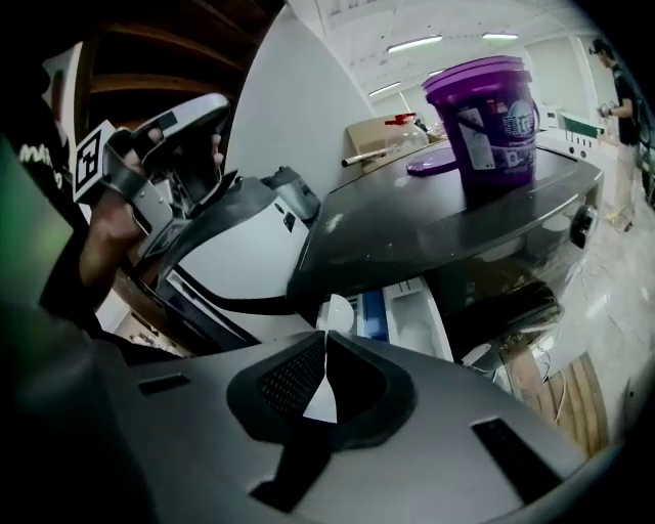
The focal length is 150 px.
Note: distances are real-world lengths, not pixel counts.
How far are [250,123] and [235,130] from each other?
15.9cm

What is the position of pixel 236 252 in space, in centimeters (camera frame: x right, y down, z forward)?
(-25.2, -1.2, 39.2)

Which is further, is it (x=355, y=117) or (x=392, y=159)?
(x=355, y=117)

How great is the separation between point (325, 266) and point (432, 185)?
0.24 meters

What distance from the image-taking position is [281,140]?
3.888ft

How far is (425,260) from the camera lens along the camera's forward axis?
0.470 feet

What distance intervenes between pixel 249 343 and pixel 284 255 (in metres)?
0.39

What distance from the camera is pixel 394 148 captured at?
0.72m

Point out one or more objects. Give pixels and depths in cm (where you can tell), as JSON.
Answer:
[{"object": "dark grey top-loading washing machine", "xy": [430, 221], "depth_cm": 17.6}, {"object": "small white plastic scoop", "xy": [335, 313]}]

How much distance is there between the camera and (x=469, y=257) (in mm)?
116

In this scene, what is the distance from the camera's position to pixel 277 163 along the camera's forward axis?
1314mm

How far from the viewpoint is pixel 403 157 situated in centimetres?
47.9

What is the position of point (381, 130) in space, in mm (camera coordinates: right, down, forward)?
(438, -1039, 1027)

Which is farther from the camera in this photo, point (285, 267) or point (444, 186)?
point (285, 267)

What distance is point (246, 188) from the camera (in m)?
0.44

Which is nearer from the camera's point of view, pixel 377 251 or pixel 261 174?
pixel 377 251

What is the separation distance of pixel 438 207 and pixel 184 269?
61.3cm

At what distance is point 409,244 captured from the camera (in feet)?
0.56
